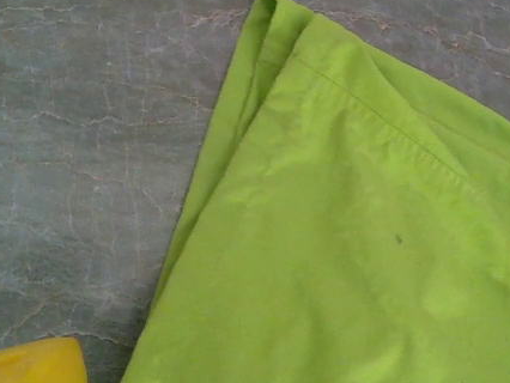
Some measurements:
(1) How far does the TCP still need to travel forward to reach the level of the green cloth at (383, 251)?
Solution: 6.1in
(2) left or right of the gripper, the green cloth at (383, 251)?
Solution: right
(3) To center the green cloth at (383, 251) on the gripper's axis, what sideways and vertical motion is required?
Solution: right 1.6in and down 3.4in
